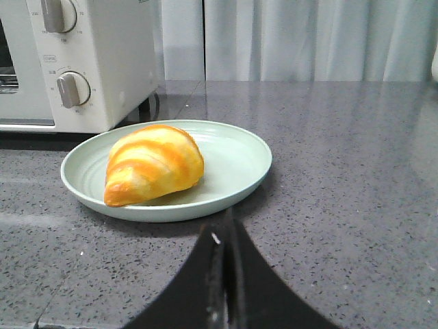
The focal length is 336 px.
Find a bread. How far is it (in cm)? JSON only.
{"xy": [154, 165], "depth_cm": 25.8}
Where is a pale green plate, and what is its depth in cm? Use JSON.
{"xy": [241, 160], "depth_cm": 36.1}
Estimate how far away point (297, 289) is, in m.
0.210
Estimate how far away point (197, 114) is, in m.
0.540
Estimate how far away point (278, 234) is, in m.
0.259
